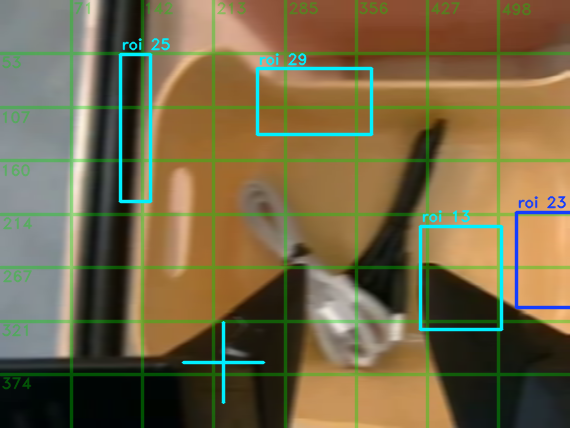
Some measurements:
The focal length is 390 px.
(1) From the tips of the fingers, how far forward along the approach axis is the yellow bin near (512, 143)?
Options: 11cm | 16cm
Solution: 11cm
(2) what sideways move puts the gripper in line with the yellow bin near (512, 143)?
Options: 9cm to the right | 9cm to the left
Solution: 9cm to the right
